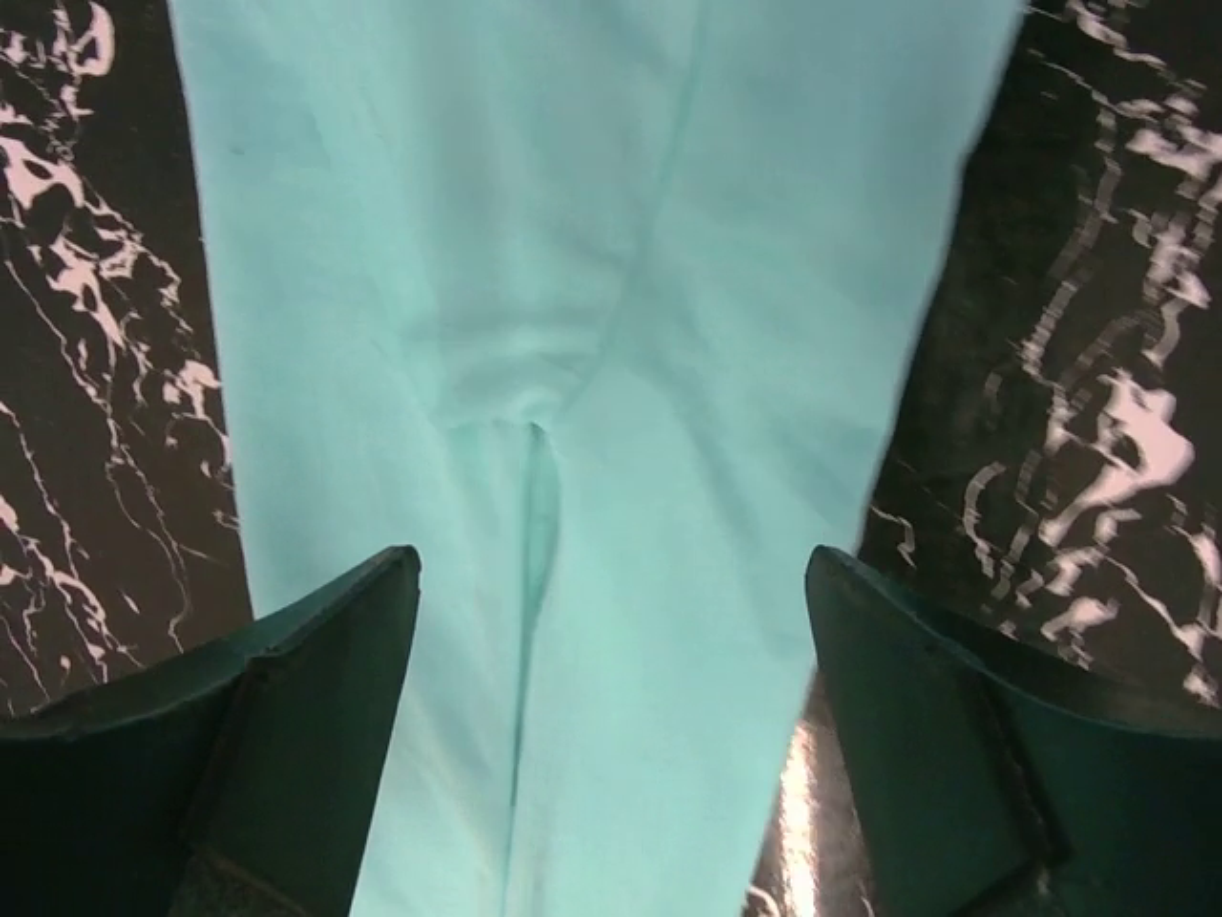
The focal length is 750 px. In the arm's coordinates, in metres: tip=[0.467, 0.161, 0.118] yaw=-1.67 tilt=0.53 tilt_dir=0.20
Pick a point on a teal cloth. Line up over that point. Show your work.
Teal cloth: pixel (575, 272)
Where the gripper would land: (668, 414)
Gap right in the image ≈ -0.029 m
Gap up in the image ≈ 0.045 m
Image right, in the arm's axes = (cos(yaw), sin(yaw)) = (cos(-1.67), sin(-1.67)) = (-0.099, -0.995)
Image up, in the arm's axes = (-sin(yaw), cos(yaw)) = (0.995, -0.099)
Move = gap right * image right + gap up * image up = -0.029 * (-0.099, -0.995) + 0.045 * (0.995, -0.099) = (0.048, 0.024) m
Target = tip + move = (0.467, 0.161) + (0.048, 0.024) = (0.515, 0.185) m
Length of the move = sqrt(0.048^2 + 0.024^2) = 0.054 m
Lined up already (within 0.02 m)? 0.054 >= 0.02, so no
